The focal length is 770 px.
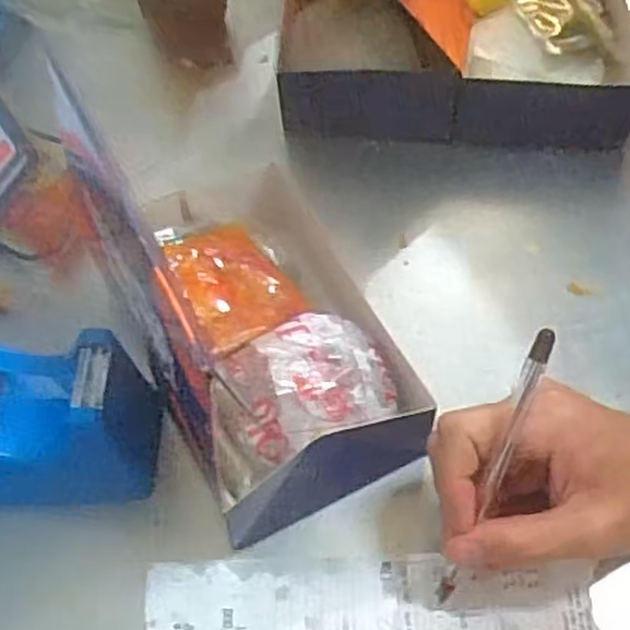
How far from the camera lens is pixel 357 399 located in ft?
1.166

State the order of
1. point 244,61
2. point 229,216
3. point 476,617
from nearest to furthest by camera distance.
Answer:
point 476,617, point 229,216, point 244,61

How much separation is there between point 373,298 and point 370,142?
4.79 inches

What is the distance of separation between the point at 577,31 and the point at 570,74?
1.51 inches

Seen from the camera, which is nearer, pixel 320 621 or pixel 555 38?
pixel 320 621

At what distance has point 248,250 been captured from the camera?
1.383 ft

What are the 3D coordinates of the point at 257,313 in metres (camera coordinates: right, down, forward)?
(-0.029, 0.000, 0.396)

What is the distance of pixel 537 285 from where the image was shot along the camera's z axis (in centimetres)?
44.6

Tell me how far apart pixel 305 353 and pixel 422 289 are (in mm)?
114

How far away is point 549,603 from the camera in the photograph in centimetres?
34.5

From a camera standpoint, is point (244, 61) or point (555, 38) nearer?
point (555, 38)

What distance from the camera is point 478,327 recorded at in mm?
436

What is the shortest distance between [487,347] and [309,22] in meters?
0.223

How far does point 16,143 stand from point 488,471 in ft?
1.116

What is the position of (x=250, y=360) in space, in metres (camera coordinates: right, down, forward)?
(-0.030, 0.022, 0.366)

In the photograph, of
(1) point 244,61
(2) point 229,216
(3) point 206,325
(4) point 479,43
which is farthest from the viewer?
(1) point 244,61

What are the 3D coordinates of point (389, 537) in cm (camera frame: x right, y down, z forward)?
(3.6, 10.8, 36.6)

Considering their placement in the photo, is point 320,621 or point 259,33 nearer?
point 320,621

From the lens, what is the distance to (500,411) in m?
0.313

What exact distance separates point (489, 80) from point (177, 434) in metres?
0.272

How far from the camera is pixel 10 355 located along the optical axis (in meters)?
0.373

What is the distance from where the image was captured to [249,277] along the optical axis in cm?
41.0

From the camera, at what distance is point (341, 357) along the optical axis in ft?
1.190
